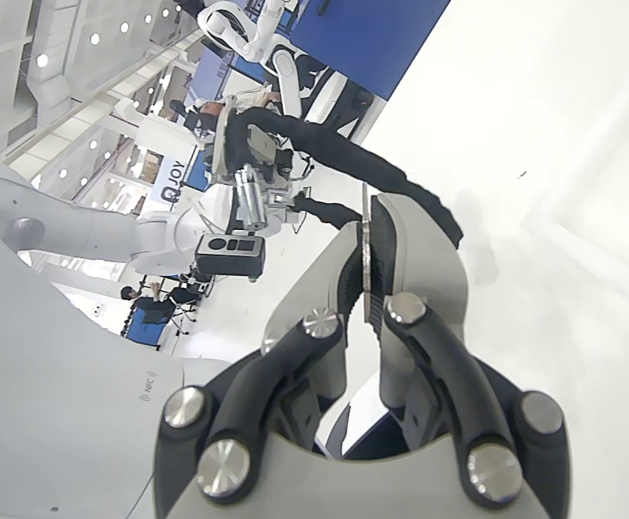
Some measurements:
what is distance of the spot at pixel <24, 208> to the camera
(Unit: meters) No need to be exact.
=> 0.52 m
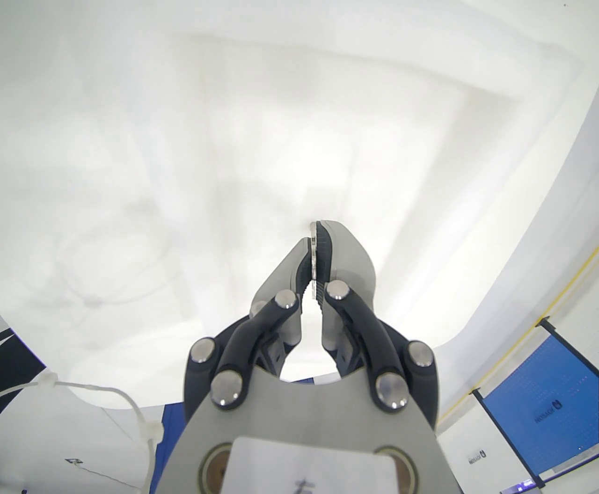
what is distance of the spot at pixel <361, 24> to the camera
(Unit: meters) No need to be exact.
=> 0.12 m
